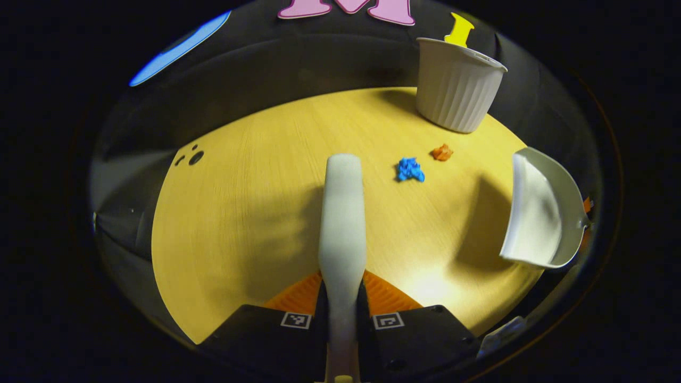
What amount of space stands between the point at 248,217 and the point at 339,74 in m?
0.49

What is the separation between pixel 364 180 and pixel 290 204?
124 millimetres

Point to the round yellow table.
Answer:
(239,213)

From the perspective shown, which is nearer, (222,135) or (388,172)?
(388,172)

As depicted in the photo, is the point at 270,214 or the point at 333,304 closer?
the point at 333,304

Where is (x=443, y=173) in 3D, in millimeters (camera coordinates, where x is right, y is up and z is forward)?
(192, 46, 271)

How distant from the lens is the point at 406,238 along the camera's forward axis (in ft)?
0.68

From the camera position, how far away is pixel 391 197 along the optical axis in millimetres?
247

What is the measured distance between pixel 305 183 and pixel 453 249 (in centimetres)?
25.7

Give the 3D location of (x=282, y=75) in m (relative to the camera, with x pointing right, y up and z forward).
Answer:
(-0.153, 0.360, 0.323)

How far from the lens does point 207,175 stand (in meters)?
0.29

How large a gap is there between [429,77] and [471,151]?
0.23 metres

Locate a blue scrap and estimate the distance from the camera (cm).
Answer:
(410, 170), 24.6 cm

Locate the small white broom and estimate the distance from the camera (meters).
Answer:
(343, 213), 0.125 meters

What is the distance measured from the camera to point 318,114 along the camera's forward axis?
1.284 feet

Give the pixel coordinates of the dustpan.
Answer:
(540,210)

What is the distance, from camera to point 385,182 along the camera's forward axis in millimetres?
262

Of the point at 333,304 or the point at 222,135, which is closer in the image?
the point at 333,304

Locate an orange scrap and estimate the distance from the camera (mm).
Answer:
(441, 152), 268 mm

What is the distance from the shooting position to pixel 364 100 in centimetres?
42.8

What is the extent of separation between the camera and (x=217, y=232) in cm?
21.9

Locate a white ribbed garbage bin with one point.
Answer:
[457, 85]

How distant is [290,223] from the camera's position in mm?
230
